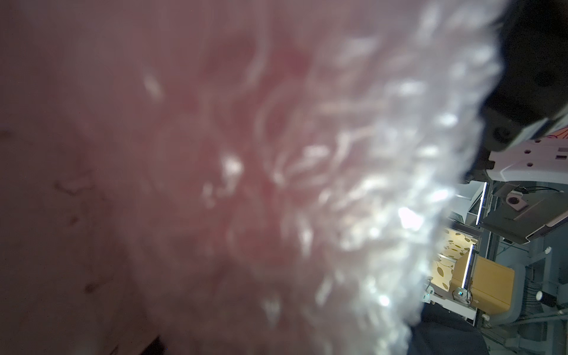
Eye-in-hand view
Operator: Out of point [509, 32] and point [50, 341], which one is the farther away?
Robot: That would be point [509, 32].
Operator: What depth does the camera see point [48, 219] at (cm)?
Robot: It's 4.5 cm away.
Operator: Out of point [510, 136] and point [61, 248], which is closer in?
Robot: Point [61, 248], by the look of it.
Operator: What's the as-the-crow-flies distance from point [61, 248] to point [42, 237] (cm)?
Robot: Just about 0.5 cm.
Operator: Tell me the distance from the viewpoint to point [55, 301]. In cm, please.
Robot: The camera is 4.9 cm from point [55, 301].
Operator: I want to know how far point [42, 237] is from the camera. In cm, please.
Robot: Depth: 4.5 cm.
